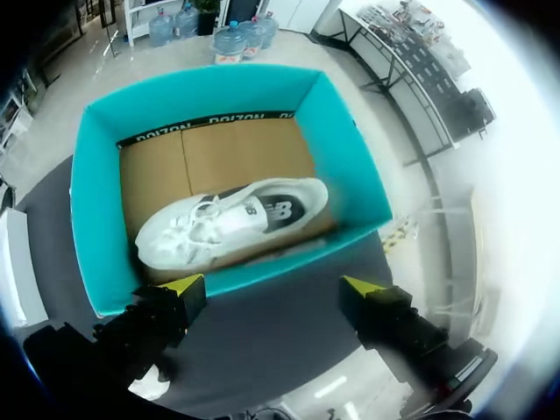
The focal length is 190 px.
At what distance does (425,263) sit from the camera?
1676mm

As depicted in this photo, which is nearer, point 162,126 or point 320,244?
point 320,244

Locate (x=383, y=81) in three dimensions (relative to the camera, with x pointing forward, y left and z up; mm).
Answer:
(1822, -1465, 1804)

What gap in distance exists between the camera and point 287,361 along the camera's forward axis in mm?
293

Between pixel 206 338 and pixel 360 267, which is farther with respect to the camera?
pixel 360 267

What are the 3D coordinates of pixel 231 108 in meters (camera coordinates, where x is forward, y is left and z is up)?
(0.305, 0.090, 0.193)

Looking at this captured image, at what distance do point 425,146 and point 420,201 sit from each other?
764mm

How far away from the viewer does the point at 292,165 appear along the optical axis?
374 mm

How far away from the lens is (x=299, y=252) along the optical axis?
233 mm

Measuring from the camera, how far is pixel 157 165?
11.14 inches

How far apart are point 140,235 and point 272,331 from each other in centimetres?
28.5

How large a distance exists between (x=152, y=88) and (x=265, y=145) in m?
0.247

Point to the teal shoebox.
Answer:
(96, 236)

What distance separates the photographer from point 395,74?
169.5cm

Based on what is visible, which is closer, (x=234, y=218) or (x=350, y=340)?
(x=234, y=218)

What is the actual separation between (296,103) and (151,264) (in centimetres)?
40.3

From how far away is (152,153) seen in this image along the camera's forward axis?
0.281 metres

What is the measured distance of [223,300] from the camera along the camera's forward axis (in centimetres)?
28.4
